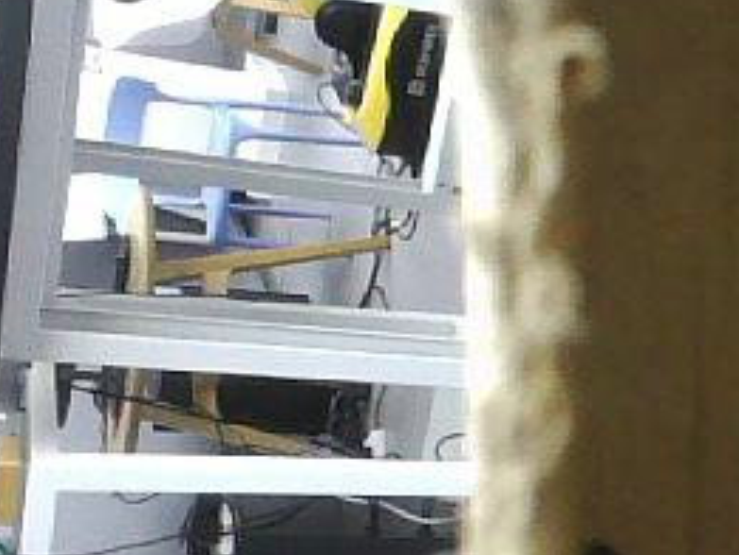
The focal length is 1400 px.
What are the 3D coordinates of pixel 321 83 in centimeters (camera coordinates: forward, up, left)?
(376.3, 51.8, 12.6)

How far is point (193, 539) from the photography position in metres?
2.489

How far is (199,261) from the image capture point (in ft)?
11.419

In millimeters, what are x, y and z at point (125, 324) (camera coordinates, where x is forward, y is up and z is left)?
(2021, -66, 340)

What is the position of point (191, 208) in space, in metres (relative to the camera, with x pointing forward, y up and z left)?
(3.698, 0.180, 0.458)

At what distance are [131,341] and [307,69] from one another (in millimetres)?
1877

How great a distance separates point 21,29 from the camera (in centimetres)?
171.8

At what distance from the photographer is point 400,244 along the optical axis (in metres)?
3.470

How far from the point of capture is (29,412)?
6.676 feet

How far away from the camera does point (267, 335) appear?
2107 millimetres

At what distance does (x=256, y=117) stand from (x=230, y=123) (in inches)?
3.10

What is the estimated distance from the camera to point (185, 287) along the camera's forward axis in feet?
11.490

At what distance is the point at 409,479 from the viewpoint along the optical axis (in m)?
2.167

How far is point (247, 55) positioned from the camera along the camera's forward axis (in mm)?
3906

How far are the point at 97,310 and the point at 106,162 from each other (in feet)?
2.046
